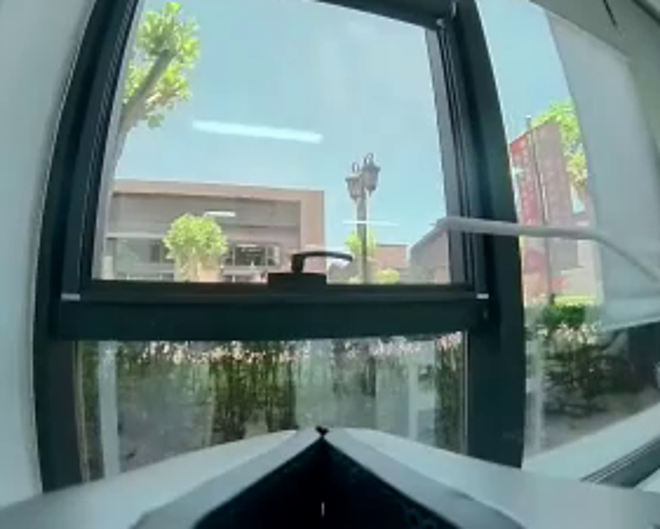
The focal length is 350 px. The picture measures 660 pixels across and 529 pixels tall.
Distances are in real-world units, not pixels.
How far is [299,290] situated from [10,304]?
0.48 m

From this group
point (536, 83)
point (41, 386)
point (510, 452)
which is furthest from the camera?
point (536, 83)

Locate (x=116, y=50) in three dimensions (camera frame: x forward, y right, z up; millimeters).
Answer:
(593, -433, 434)

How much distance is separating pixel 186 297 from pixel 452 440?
27.19 inches

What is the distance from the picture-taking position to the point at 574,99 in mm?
976

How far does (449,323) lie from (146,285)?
606 millimetres

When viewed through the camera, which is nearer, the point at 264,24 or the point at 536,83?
the point at 264,24

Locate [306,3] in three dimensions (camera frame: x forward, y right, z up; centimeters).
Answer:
(78.0, -5.7, 65.9)

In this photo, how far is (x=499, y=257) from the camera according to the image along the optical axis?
753mm

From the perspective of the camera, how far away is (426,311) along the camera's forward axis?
727 mm

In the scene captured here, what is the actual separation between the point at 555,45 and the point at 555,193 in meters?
0.57

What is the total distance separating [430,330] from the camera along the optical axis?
28.60 inches

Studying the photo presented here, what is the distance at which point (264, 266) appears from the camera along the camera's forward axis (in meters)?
0.69

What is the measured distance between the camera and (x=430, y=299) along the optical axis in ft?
2.39

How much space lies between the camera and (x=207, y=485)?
0.07 meters

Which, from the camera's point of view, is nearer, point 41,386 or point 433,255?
point 41,386

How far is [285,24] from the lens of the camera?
75.8 centimetres

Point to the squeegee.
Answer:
(560, 236)
